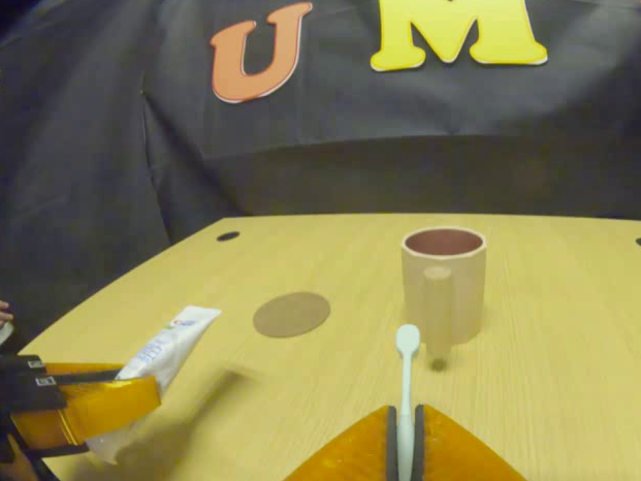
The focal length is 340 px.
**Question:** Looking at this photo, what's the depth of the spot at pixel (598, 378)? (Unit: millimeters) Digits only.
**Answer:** 175

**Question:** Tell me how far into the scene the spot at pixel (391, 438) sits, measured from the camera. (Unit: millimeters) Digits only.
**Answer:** 101

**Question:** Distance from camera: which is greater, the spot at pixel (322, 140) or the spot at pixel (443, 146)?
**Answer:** spot at pixel (322, 140)

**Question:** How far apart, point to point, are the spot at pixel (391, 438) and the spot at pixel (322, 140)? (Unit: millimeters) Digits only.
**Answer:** 662

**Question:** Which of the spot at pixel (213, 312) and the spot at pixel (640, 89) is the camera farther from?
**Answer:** spot at pixel (640, 89)

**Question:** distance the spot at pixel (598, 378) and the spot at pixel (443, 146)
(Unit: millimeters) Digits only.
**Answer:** 524

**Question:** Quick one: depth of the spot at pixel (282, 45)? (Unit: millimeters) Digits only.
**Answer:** 672

